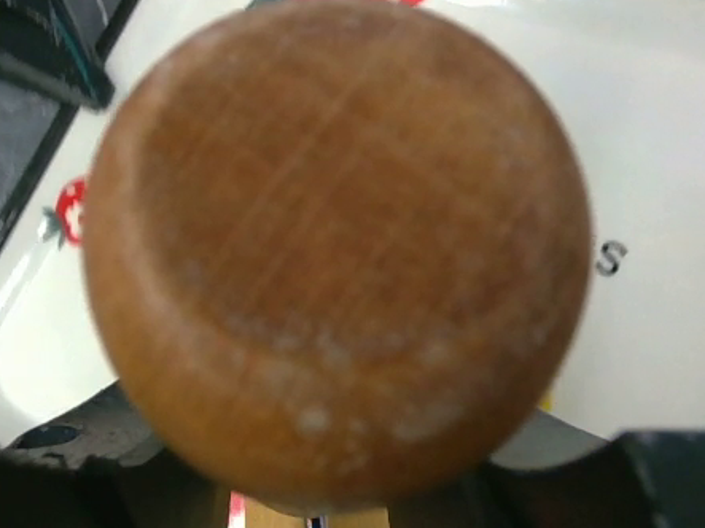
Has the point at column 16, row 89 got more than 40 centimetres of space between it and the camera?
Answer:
No
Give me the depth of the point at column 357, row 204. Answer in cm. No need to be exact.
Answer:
Approx. 5 centimetres
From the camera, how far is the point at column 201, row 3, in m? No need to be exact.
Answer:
Approx. 0.30 metres
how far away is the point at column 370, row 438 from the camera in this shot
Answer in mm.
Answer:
Approx. 54 millimetres
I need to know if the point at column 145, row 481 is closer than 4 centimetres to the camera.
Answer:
No
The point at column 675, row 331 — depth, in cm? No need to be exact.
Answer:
Approx. 22 centimetres
